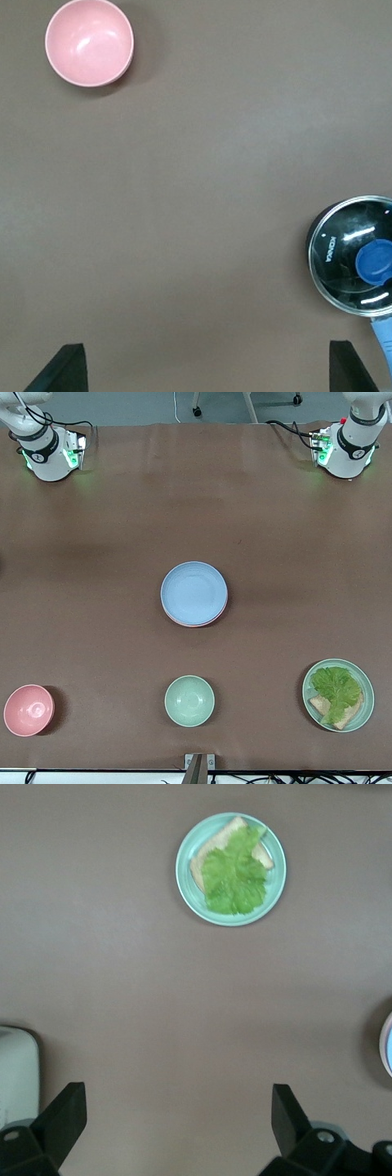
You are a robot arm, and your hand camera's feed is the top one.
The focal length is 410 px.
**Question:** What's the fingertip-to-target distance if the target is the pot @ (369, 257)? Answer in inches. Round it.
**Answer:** 17

